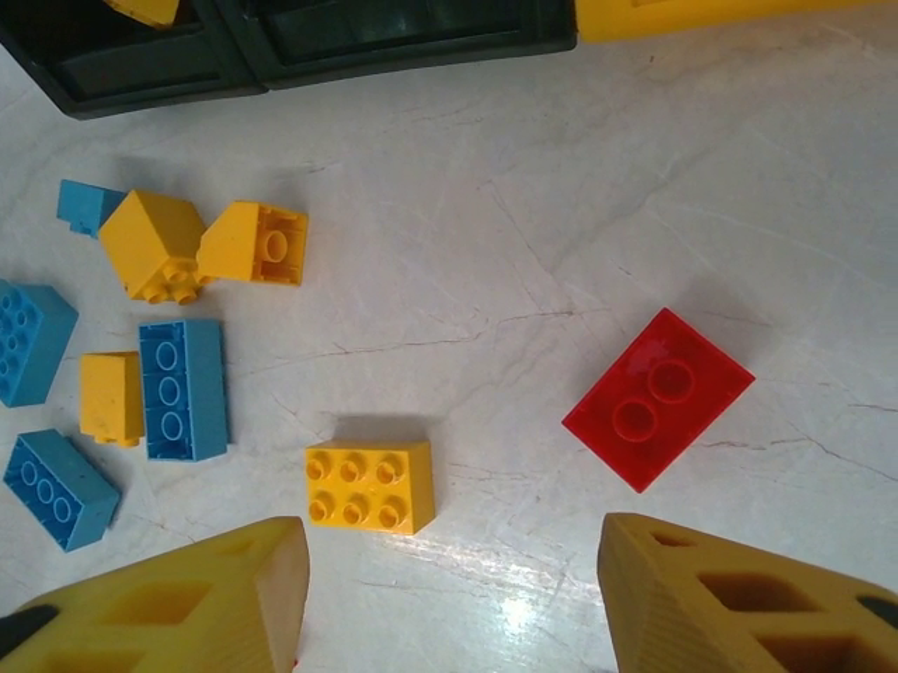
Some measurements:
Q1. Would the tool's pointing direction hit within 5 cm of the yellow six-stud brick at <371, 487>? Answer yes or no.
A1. No.

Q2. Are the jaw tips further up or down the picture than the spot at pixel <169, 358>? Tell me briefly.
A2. In the picture, the jaw tips appear further down.

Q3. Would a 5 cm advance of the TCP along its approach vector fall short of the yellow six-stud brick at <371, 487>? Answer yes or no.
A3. Yes.

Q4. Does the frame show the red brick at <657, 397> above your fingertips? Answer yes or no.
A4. Yes.

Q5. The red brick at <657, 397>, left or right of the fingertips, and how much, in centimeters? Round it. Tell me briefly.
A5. I'd say 6 cm right.

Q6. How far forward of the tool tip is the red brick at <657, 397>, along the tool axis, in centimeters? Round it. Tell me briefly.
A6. About 7 cm, forward only.

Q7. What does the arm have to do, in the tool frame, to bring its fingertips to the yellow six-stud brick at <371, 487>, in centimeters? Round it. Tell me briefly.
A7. Move 3 cm left, 7 cm down and 10 cm forward.

